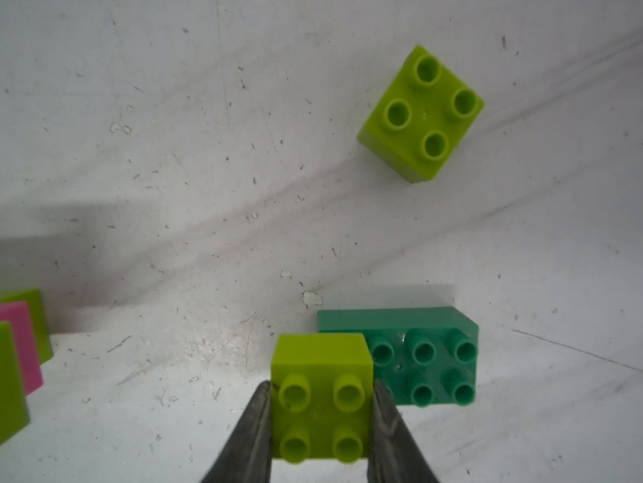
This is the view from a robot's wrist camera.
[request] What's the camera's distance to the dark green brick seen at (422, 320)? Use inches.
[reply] It's roughly 4.4 inches from the lens.
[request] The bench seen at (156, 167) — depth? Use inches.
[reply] Looks like 4.5 inches.
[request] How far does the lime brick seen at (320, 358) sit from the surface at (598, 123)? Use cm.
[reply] approx 14.8 centimetres
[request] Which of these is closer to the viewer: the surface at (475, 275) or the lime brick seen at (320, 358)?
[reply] The nearer one is the lime brick seen at (320, 358).
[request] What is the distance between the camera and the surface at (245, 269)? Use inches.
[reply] 4.7 inches, roughly.
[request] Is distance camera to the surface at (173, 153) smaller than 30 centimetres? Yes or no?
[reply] Yes
